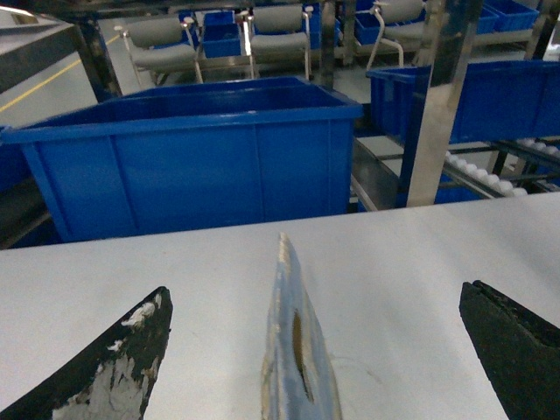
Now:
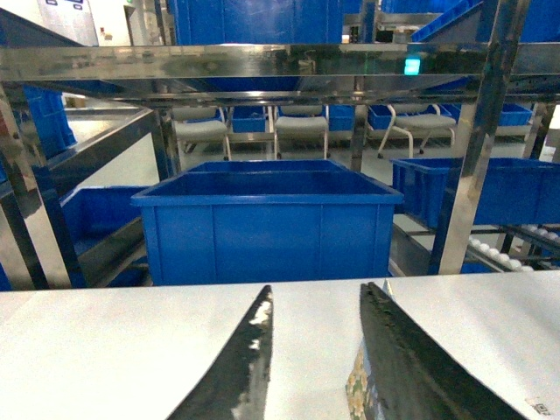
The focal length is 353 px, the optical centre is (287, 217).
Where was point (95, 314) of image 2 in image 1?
out of view
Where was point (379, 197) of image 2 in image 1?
[329, 110]
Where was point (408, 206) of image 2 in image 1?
[387, 125]
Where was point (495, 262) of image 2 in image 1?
[482, 185]
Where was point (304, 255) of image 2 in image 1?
[240, 192]
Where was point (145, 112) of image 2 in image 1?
[62, 27]
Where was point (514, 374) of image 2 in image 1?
hidden
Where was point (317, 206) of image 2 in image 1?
[248, 127]
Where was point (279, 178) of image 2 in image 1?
[227, 100]
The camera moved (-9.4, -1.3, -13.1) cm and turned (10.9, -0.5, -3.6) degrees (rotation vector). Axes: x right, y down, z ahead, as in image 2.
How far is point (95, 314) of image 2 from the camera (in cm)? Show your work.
Same point in image 1: out of view, so can't triangulate
Estimated depth ≈ 51.2 cm
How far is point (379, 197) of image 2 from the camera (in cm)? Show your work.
Same point in image 1: (329, 110)
Lens distortion: small
With the camera's turn undone = (329, 110) rotated by (-10.9, 0.5, 3.6) degrees = (335, 183)
Parallax in x = 335 - 379 = -44 px
Pixels from centre = 335 - 287 = 48 px
Depth = (focal length · move right - pixels from centre · move ahead) / parallax = (353 · (-9.4) - 48 · (-13.1)) / (-44) = (-3318.2 - (-628.8)) / (-44) = -2689.4 / (-44) = 61.1 cm
